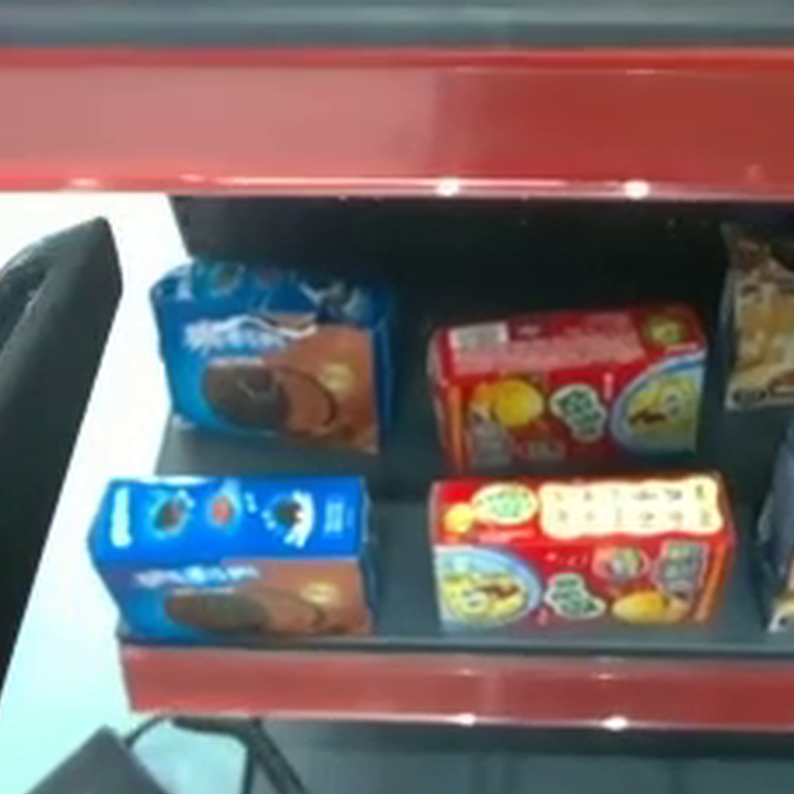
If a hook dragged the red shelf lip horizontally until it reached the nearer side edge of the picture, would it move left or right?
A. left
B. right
B.
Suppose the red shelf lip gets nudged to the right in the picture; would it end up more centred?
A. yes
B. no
B.
